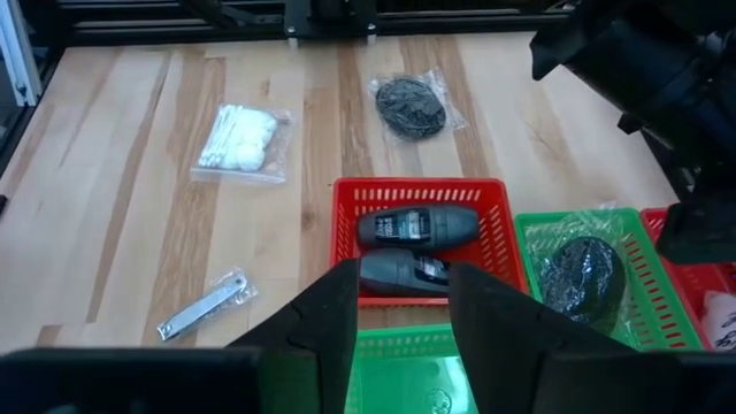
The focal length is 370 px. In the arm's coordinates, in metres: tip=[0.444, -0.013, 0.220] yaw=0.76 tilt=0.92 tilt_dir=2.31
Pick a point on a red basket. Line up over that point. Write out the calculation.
Red basket: at (363, 196)
Going straight down, the gripper lands at: (377, 380)
Gap right in the image ≈ -0.012 m
Gap up in the image ≈ 0.153 m
Image right, in the arm's axes = (cos(yaw), sin(yaw)) = (cos(0.76), sin(0.76)) = (0.725, 0.689)
Image up, in the arm's axes = (-sin(yaw), cos(yaw)) = (-0.689, 0.725)
Move = gap right × image right + gap up × image up = -0.012 × (0.725, 0.689) + 0.153 × (-0.689, 0.725) = (-0.114, 0.103) m
Target = tip + move = (0.444, -0.013) + (-0.114, 0.103) = (0.330, 0.090) m
Length of the move = √((-0.114)² + 0.103²) = 0.154 m
Lined up before the move (within 0.02 m)? 0.154 ≥ 0.02, so no
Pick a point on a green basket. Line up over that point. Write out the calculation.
Green basket: at (658, 328)
Going straight down, the gripper lands at: (377, 380)
Gap right in the image ≈ 0.226 m
Gap up in the image ≈ 0.035 m
Image right, in the arm's axes = (cos(yaw), sin(yaw)) = (cos(0.76), sin(0.76)) = (0.725, 0.689)
Image up, in the arm's axes = (-sin(yaw), cos(yaw)) = (-0.689, 0.725)
Move = gap right × image right + gap up × image up = 0.226 × (0.725, 0.689) + 0.035 × (-0.689, 0.725) = (0.140, 0.181) m
Target = tip + move = (0.444, -0.013) + (0.140, 0.181) = (0.584, 0.168) m
Length of the move = √(0.140² + 0.181²) = 0.229 m
Lined up before the move (within 0.02 m)? 0.229 ≥ 0.02, so no
